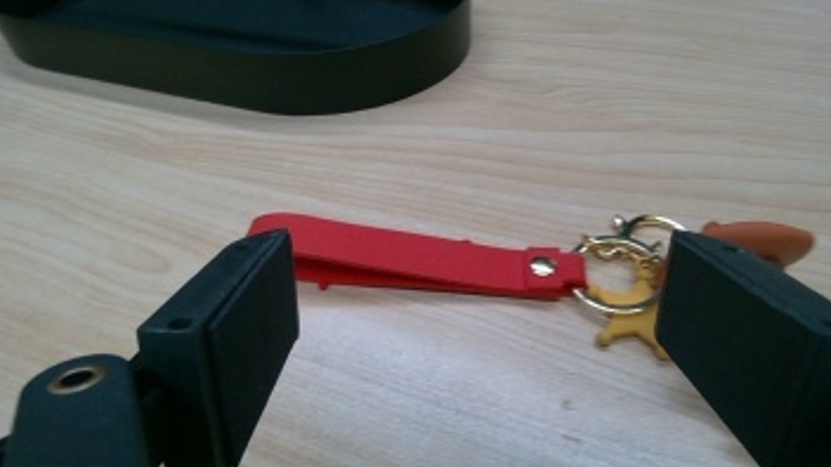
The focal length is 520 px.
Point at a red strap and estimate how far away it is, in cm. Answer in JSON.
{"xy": [348, 253], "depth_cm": 15.6}
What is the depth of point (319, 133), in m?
0.225
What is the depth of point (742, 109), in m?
0.226
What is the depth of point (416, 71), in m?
0.237
